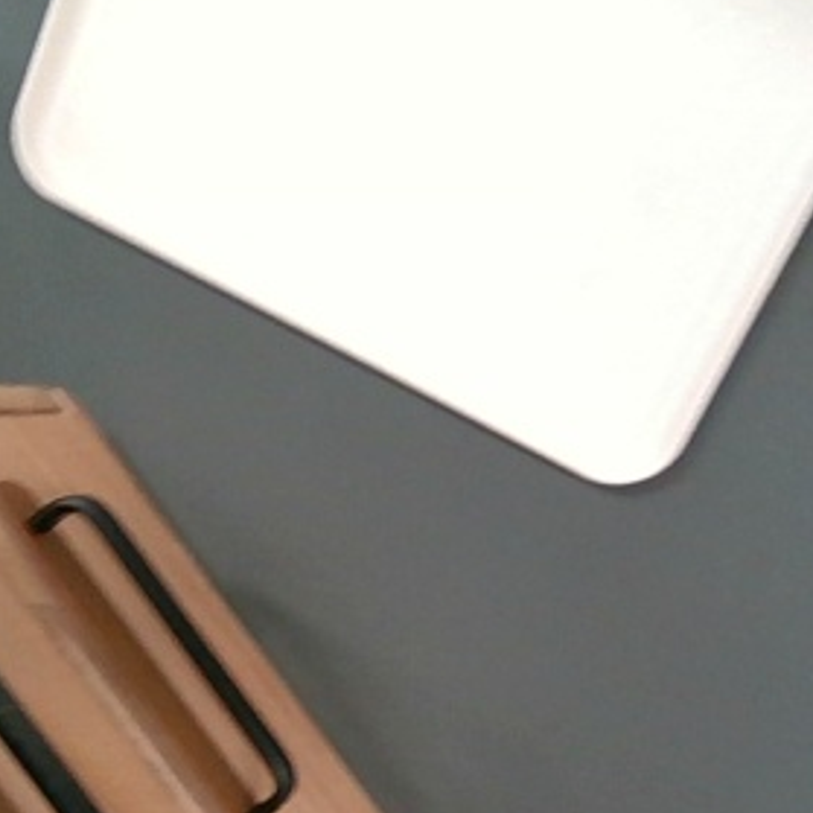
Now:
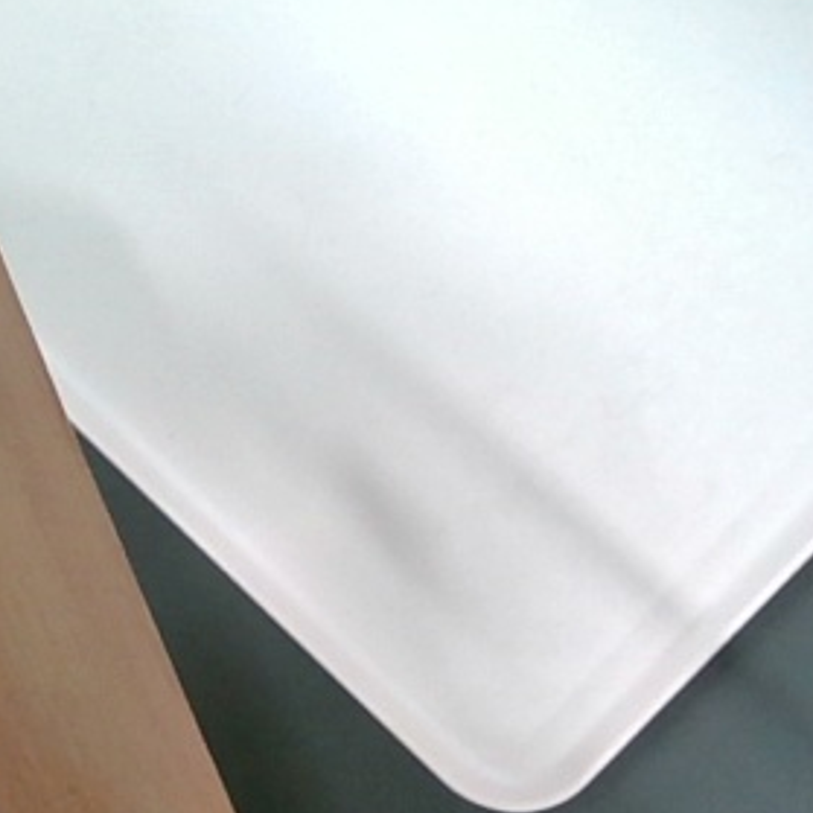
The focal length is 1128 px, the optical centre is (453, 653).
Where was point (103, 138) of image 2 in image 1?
[254, 114]
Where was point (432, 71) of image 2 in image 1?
[475, 18]
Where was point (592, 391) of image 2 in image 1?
[624, 192]
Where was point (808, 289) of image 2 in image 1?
[742, 93]
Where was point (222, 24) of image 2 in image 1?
[326, 21]
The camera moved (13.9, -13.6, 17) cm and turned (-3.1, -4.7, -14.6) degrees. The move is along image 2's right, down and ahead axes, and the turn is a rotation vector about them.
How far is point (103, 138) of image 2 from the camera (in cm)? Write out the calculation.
Match in image 1: (254, 114)
Lens distortion: small
With the camera's turn undone = (254, 114) rotated by (3.1, 4.7, 14.6) degrees = (496, 19)
Disparity in x = 496 − 103 = 393 px
Pixels from centre = 496 − 453 = 43 px
Depth = (focal length × move right − pixels from centre × move ahead) ÷ disparity = (1128 × 13.9 − 43 × 17) ÷ 393 = (15679.2 − 731) ÷ 393 = 14948.2 ÷ 393 = 38.0 cm
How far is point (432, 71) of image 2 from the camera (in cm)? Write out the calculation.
Match in image 1: (475, 18)
Lens distortion: small
With the camera's turn undone = (475, 18) rotated by (3.1, 4.7, 14.6) degrees = (744, -32)
Disparity in x = 744 − 432 = 312 px
Pixels from centre = 744 − 453 = 291 px
Depth = (focal length × move right − pixels from centre × move ahead) ÷ disparity = (1128 × 13.9 − 291 × 17) ÷ 312 = (15679.2 − 4947) ÷ 312 = 10732.2 ÷ 312 = 34.4 cm
